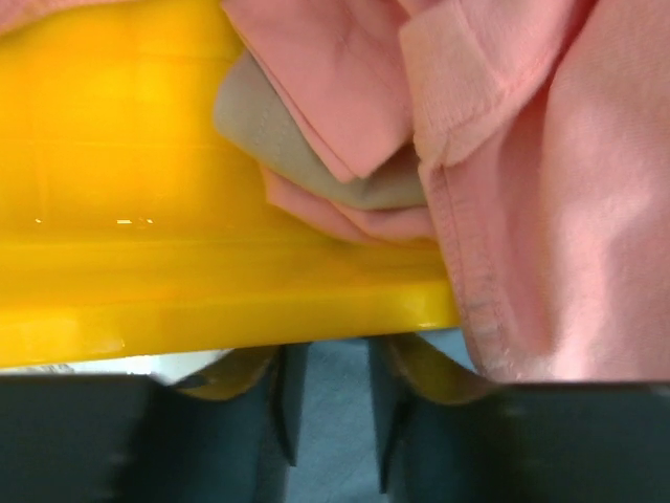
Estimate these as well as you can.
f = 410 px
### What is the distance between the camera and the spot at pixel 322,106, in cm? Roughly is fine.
Roughly 11 centimeters.

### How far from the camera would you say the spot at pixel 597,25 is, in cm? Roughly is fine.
6 centimeters.

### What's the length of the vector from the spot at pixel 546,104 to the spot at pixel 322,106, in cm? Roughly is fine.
My estimate is 6 centimeters.

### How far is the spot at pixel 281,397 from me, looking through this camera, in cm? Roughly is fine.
That's 8 centimeters.

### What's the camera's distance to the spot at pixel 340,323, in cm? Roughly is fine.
9 centimeters, roughly.

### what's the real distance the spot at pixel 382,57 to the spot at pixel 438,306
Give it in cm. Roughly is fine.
Straight line: 6 centimeters.

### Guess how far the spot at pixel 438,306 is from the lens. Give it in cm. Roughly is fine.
Estimated at 10 centimeters.

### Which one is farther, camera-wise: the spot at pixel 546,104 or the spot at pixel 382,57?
The farther one is the spot at pixel 382,57.

